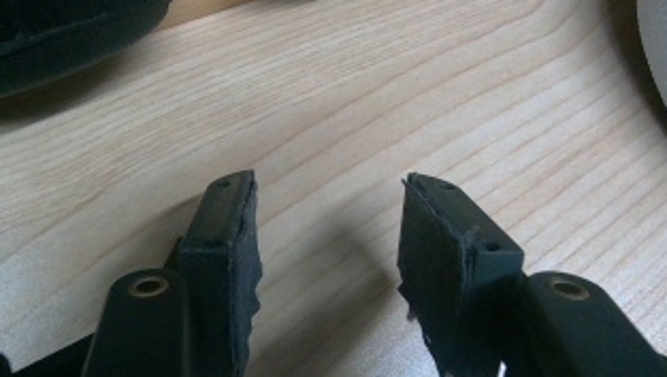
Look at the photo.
Seen from the camera, which is farther off, the spot at 506,113 or the spot at 474,254?
spot at 506,113
the depth at the spot at 616,1 (centimetres)? Round it. Digits only.
18
Identify the one closer to the camera: the spot at 484,15 or the spot at 167,246.
spot at 167,246
What's the camera depth reading for the spot at 376,69 (centimetres)? Round it. Digits only.
14
What distance separates the spot at 248,84 from the camera (centimetres)? Round it. Digits only.
13
